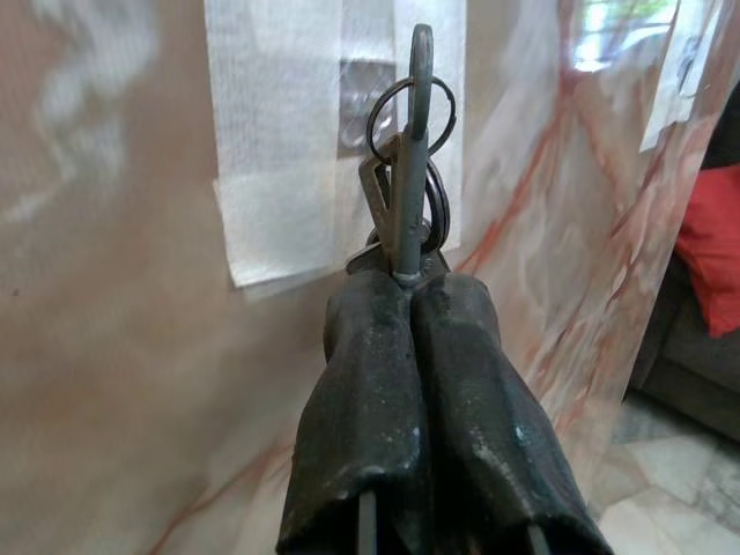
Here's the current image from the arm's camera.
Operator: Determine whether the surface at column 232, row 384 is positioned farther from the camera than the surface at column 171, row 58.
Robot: yes
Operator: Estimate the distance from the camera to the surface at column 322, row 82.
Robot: 118 millimeters
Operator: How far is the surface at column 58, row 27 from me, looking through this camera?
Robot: 79 millimeters
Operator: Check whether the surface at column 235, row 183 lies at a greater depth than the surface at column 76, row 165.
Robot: yes
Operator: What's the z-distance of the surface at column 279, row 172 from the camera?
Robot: 119 millimeters
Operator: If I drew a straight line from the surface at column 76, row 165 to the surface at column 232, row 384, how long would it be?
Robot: 70 millimeters
